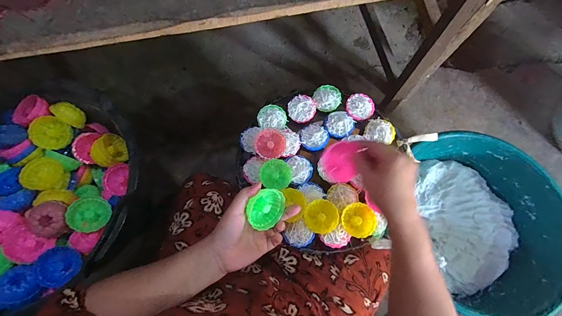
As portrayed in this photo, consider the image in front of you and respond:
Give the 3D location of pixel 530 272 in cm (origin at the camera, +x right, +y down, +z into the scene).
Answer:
(60.3, 27.7, 63.8)

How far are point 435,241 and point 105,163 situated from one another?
2.632ft

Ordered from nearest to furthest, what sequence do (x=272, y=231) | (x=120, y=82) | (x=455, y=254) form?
(x=272, y=231) → (x=455, y=254) → (x=120, y=82)

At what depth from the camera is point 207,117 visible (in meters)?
0.850

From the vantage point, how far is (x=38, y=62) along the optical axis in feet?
2.375

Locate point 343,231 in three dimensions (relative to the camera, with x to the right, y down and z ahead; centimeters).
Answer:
(11.6, 13.6, 48.8)

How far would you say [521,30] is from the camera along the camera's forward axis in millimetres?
1026

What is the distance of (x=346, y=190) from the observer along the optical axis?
0.510m

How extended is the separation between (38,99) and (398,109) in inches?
37.42

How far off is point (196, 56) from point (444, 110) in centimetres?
88.4

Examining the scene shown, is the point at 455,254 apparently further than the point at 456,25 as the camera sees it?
Yes

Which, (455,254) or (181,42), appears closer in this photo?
(455,254)

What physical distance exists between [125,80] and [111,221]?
678 millimetres

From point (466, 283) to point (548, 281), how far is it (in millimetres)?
158

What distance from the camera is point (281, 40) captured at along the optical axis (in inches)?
39.17

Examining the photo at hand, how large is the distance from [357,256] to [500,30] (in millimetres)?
1120

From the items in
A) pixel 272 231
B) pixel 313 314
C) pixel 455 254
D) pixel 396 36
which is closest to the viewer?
pixel 272 231

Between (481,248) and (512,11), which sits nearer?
(481,248)

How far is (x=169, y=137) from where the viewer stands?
33.34 inches

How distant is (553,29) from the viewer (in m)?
0.992

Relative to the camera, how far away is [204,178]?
25.33 inches

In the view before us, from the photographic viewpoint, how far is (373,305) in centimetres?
51.8

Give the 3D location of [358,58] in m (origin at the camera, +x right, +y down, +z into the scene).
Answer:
(0.285, -0.369, 0.976)
